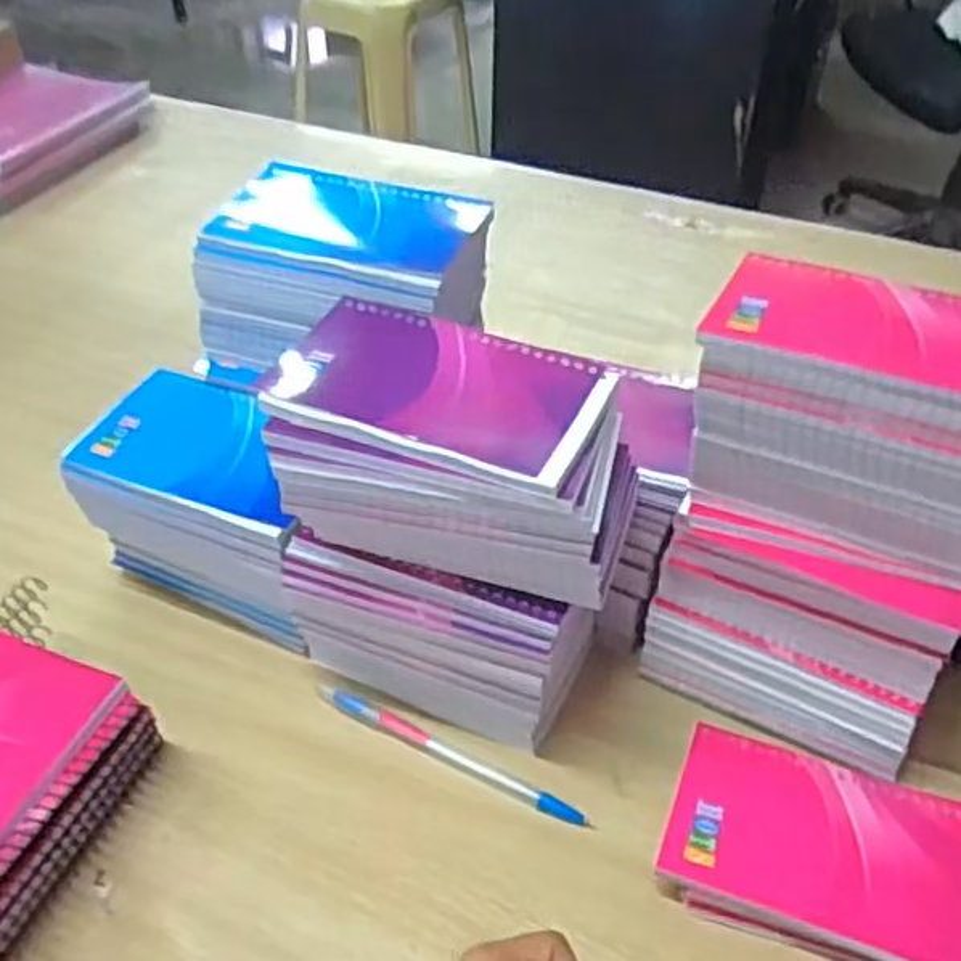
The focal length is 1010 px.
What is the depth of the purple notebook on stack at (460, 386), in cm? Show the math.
Edges: (285, 352), (590, 445)
Physical size ≈ 13.2 cm
Size in pixels = √((590 - 285)² + (445 - 352)²) = 319 px
Distance from the camera = focal length × physical size / size in pixels = 1010 × 13.2 / 319 = 41.8 cm
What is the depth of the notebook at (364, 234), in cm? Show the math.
Edges: (199, 238), (493, 208)
Physical size ≈ 15.1 cm
Size in pixels = √((493 - 199)² + (238 - 208)²) = 296 px
Distance from the camera = focal length × physical size / size in pixels = 1010 × 15.1 / 296 = 51.5 cm
